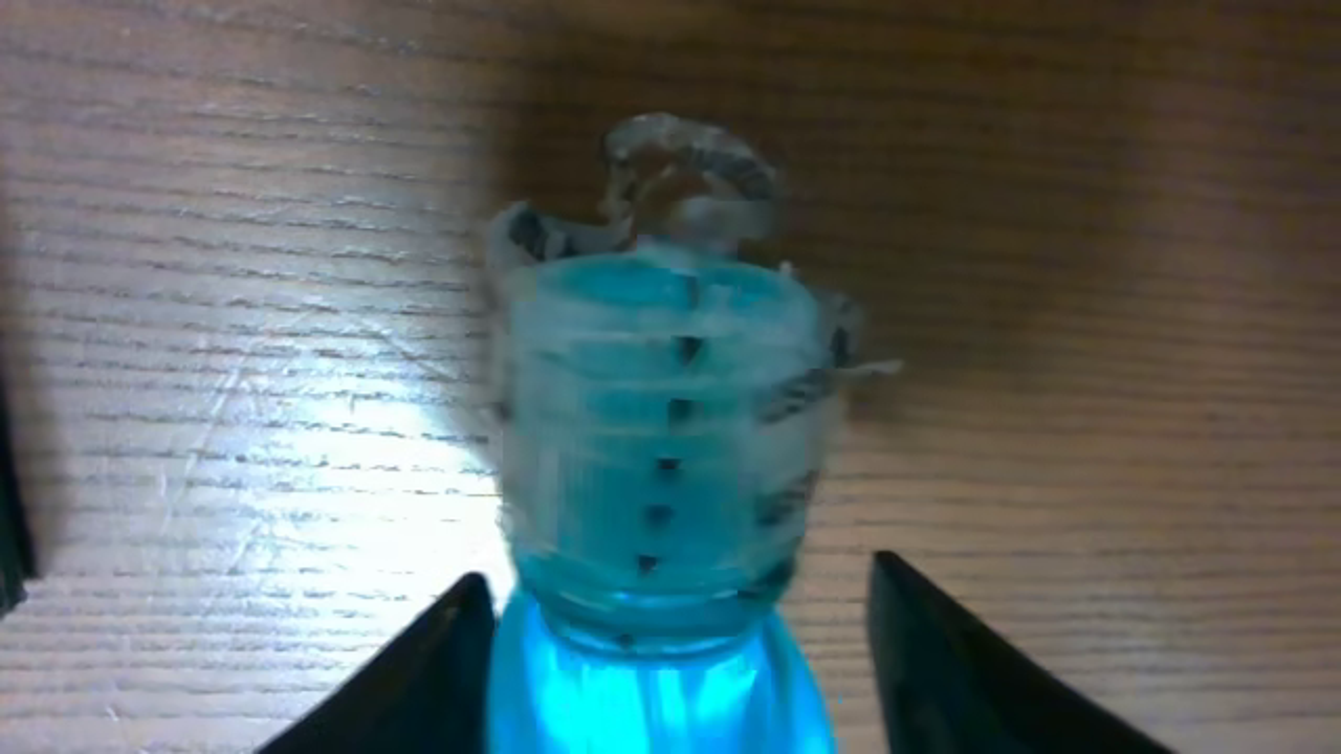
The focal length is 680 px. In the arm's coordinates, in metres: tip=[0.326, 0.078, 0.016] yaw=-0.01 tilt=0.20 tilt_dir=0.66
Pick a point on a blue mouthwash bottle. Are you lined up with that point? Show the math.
Blue mouthwash bottle: at (663, 352)
Where the gripper would land: (663, 623)
Error right in the image ≈ 0.000 m
Error up in the image ≈ 0.041 m
Image right, in the arm's axes = (cos(yaw), sin(yaw)) = (cos(-0.01), sin(-0.01)) = (1.000, -0.010)
Image up, in the arm's axes = (-sin(yaw), cos(yaw)) = (0.010, 1.000)
Move = error right × image right + error up × image up = 0.000 × (1.000, -0.010) + 0.041 × (0.010, 1.000) = (0.000, 0.041) m
Target = tip + move = (0.326, 0.078) + (0.000, 0.041) = (0.326, 0.119) m
Length of the move = √(0.000² + 0.041²) = 0.041 m
Lined up (within 0.02 m)? 0.041 ≥ 0.02, so no
